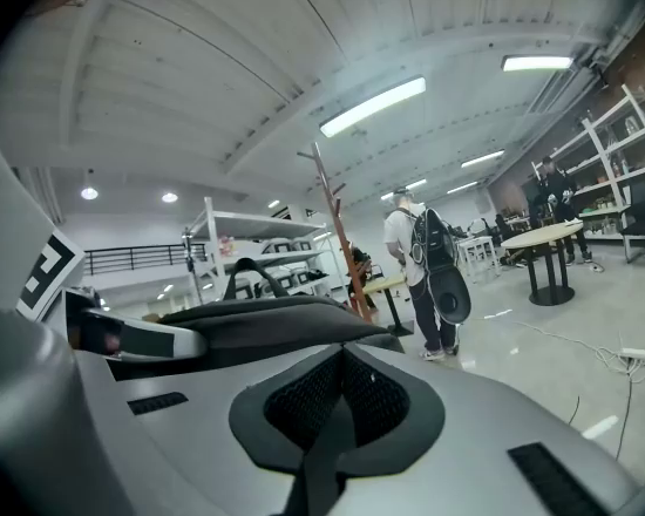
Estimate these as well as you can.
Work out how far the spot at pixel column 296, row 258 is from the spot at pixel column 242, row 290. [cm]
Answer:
Close to 101.3 cm.
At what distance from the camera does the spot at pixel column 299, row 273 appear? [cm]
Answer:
About 237.2 cm.
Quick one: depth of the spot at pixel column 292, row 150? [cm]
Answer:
I'd estimate 233.7 cm.
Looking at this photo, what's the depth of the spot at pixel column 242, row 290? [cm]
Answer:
The camera is 161.3 cm from the spot at pixel column 242, row 290.
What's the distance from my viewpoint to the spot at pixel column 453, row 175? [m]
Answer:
About 3.856 m from the camera.
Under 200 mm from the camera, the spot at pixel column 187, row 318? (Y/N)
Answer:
Y.
